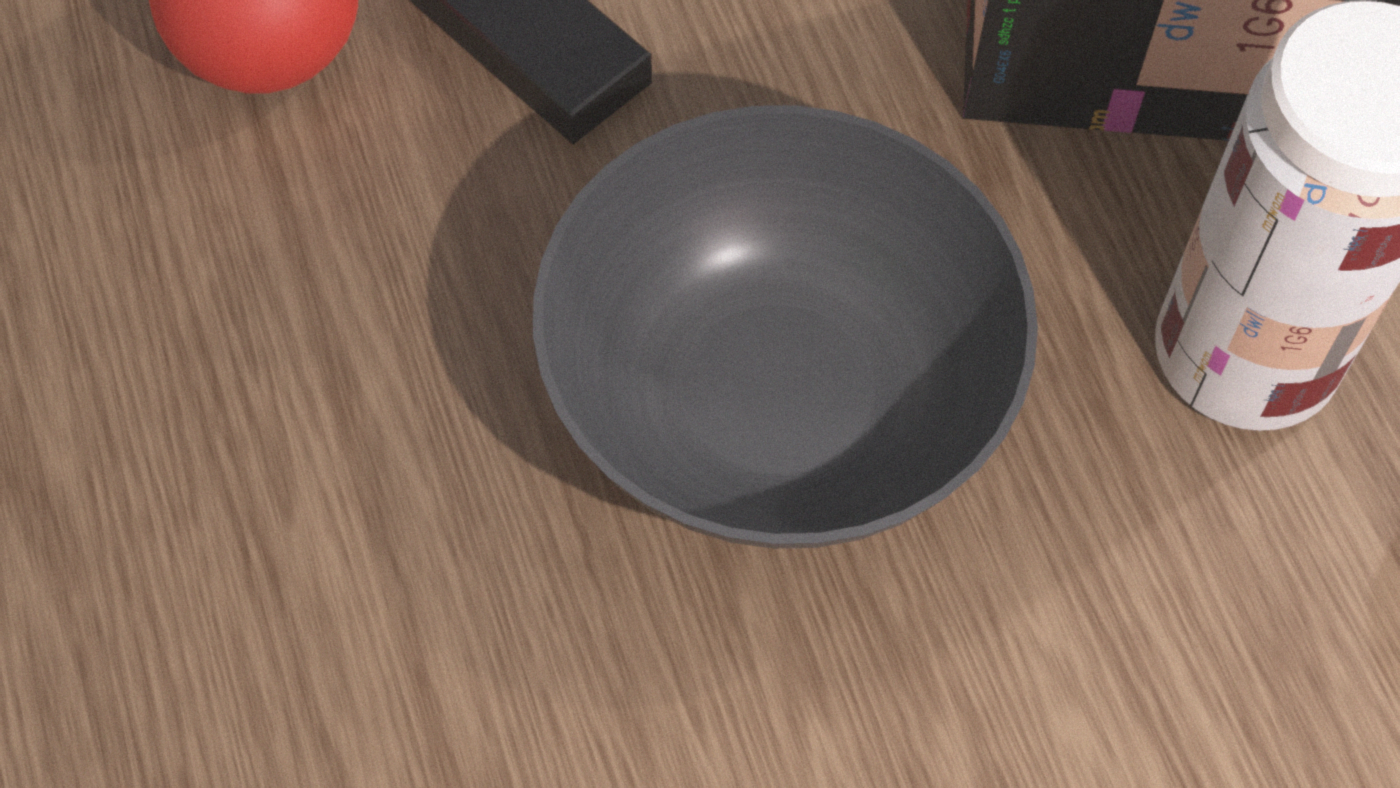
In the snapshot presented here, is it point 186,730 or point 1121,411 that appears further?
point 1121,411

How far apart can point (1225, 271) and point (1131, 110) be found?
0.392 feet

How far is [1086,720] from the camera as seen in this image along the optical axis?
647 mm

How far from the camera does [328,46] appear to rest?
71.9cm

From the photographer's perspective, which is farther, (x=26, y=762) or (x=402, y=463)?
(x=402, y=463)

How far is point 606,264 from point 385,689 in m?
0.15

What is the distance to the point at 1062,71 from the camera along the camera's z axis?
71.8cm

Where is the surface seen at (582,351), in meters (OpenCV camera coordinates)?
(-0.036, -0.013, 0.672)

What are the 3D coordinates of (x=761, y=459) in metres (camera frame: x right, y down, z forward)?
(0.019, 0.020, 0.681)

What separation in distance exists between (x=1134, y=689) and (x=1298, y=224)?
150 mm

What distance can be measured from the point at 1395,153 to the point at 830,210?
0.20 m

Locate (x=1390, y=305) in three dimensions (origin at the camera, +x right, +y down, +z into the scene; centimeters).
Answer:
(22.5, -2.9, 71.5)

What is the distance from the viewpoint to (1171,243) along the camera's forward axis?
0.72 meters

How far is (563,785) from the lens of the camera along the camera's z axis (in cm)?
63.5

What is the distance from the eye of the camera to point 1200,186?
2.413 feet

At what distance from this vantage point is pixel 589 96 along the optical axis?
726mm

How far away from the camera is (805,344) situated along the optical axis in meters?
0.70

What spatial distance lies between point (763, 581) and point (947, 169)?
0.14m

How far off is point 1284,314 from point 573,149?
24.5 centimetres

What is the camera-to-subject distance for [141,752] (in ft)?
2.09

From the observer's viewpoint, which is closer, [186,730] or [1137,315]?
[186,730]
